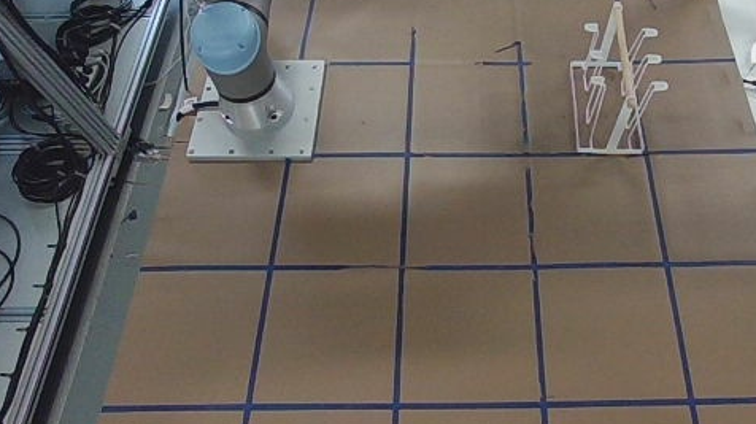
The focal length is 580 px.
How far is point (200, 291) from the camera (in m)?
1.046
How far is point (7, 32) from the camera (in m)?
1.512
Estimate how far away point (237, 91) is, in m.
1.089
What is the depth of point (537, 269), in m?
1.059
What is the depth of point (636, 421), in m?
0.932
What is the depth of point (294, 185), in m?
1.148
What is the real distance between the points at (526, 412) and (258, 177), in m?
0.674
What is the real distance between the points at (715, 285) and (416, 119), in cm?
65.9
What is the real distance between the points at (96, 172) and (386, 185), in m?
1.320
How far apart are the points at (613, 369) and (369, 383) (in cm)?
40.8
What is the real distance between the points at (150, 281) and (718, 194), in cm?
107.7
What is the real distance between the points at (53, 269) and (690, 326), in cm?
180.1
